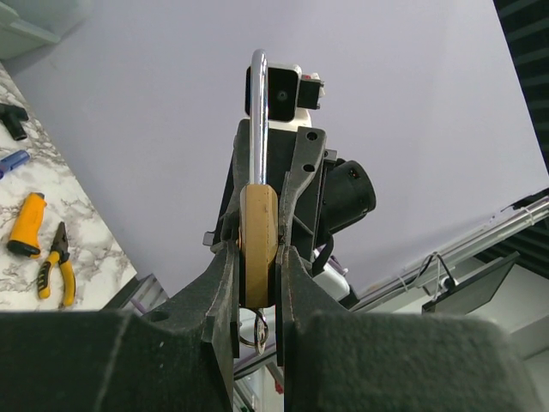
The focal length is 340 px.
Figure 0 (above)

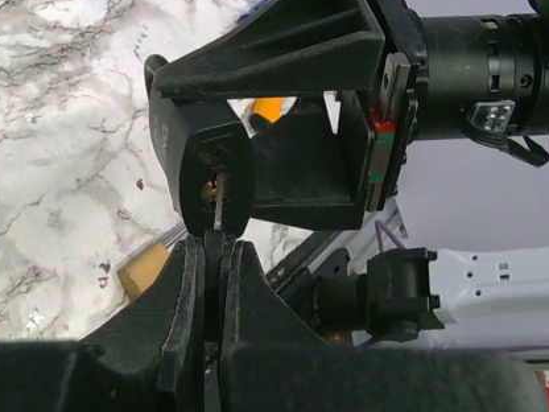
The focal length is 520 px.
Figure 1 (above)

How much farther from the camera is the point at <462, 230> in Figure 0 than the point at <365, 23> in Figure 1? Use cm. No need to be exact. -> 61 centimeters.
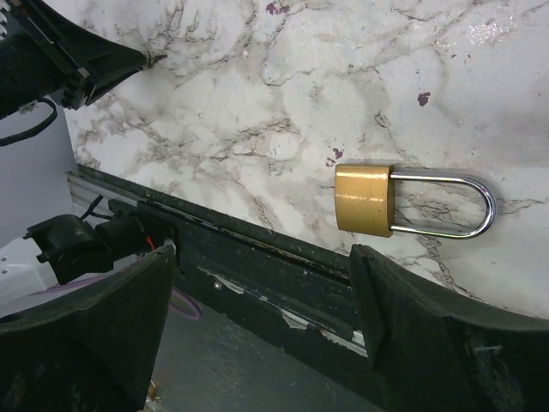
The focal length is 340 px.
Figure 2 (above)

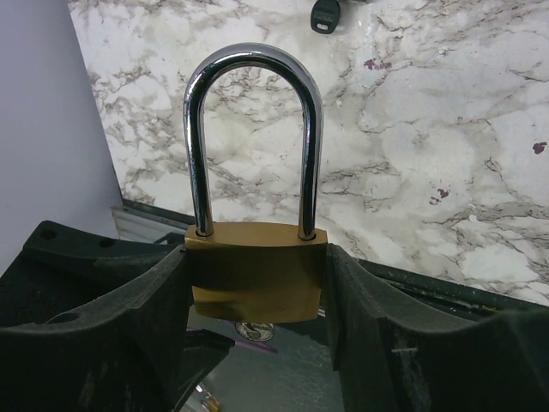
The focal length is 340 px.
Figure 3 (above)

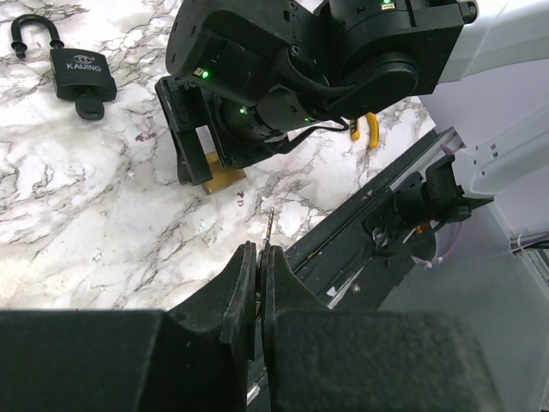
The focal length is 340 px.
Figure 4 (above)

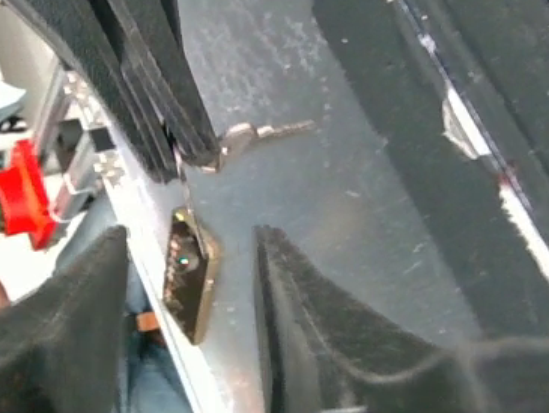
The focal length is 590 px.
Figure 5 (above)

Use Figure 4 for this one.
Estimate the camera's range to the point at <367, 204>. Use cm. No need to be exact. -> 55 centimeters.
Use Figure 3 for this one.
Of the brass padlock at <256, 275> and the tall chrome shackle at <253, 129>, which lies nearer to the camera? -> The brass padlock.
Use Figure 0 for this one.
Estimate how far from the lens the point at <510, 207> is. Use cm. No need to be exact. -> 78 centimeters.
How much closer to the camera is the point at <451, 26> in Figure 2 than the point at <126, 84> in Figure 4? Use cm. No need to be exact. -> 19 centimeters.
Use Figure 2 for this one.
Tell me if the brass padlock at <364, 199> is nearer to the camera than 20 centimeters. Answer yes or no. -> No.
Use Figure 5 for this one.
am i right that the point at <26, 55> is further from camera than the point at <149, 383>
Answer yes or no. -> Yes.
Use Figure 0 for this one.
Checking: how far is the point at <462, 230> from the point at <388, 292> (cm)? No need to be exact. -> 23 centimeters.
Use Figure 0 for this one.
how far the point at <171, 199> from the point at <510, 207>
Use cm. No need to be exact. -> 78 centimeters.
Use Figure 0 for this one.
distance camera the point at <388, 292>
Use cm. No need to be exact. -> 78 centimeters.
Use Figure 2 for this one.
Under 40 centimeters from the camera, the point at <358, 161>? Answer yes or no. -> Yes.
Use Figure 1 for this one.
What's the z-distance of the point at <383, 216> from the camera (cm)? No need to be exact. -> 82 centimeters.
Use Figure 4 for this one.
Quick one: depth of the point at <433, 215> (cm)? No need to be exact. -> 51 centimeters.
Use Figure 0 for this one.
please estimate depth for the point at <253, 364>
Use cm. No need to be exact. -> 80 centimeters.
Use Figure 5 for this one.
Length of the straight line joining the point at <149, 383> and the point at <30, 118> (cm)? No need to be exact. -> 126 centimeters.
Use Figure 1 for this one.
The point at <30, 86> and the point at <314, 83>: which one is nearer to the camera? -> The point at <314, 83>.
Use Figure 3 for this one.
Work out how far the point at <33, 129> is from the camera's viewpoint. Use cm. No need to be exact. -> 58 centimeters.
